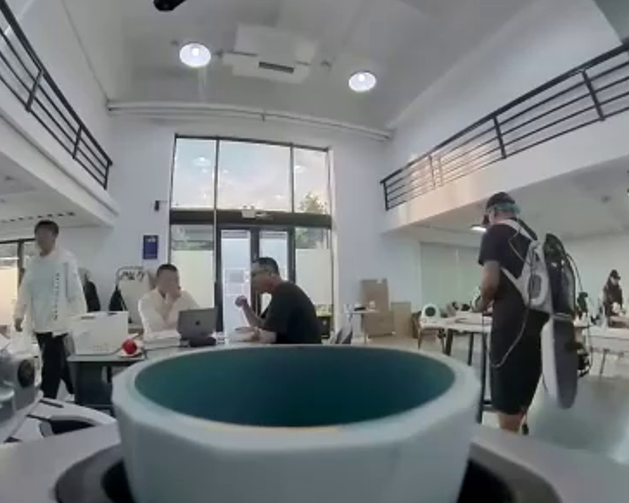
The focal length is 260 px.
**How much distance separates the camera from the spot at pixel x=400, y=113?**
18.2 feet.

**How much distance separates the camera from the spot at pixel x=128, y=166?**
14.7 feet.

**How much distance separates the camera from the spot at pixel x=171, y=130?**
16.2 feet.

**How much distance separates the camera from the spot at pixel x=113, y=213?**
13.6 feet.

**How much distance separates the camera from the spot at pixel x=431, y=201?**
15.5 feet.

